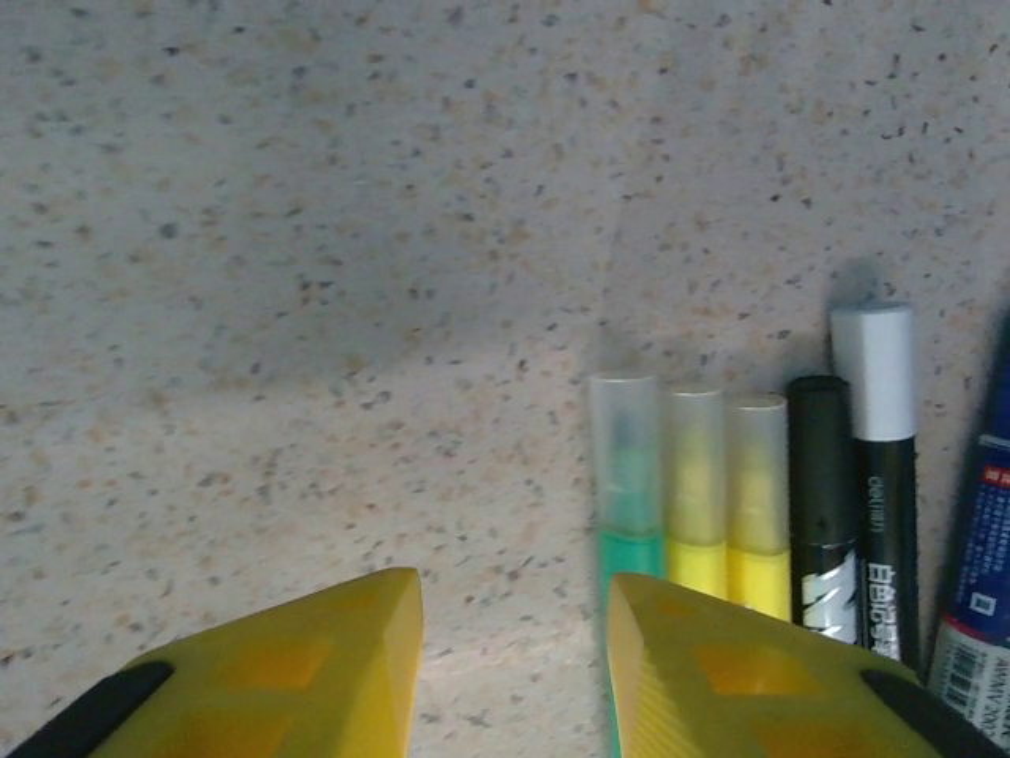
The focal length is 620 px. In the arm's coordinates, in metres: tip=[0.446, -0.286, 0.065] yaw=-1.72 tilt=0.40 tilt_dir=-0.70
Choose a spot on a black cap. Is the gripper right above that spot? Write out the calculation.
Black cap: pixel (822, 461)
Going straight down, the gripper lands at: (468, 501)
Gap right in the picture ≈ 0.081 m
Gap up in the picture ≈ 0.008 m
Picture right, in the arm's axes = (cos(yaw), sin(yaw)) = (cos(-1.72), sin(-1.72)) = (-0.149, -0.989)
Picture up, in the arm's axes = (-sin(yaw), cos(yaw)) = (0.989, -0.149)
Move = gap right × picture right + gap up × picture up = 0.081 × (-0.149, -0.989) + 0.008 × (0.989, -0.149) = (-0.004, -0.081) m
Goal = tip + move = (0.446, -0.286) + (-0.004, -0.081) = (0.442, -0.367) m
Length of the move = √((-0.004)² + (-0.081)²) = 0.081 m
Lined up (within 0.02 m)? 0.081 ≥ 0.02, so no
